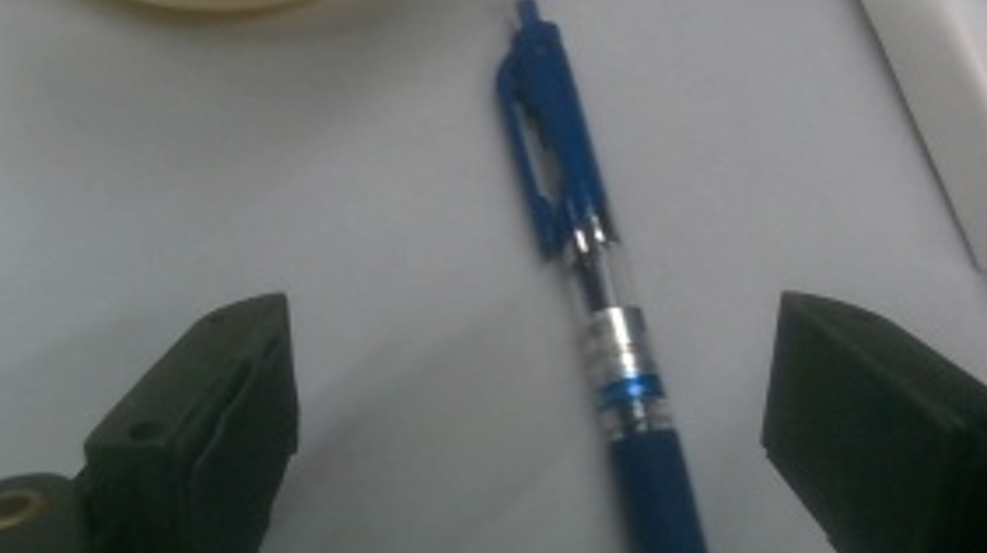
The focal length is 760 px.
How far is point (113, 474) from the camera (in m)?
0.063
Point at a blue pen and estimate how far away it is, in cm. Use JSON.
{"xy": [547, 138], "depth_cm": 14.8}
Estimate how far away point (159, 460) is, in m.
0.063
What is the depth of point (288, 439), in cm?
9.1
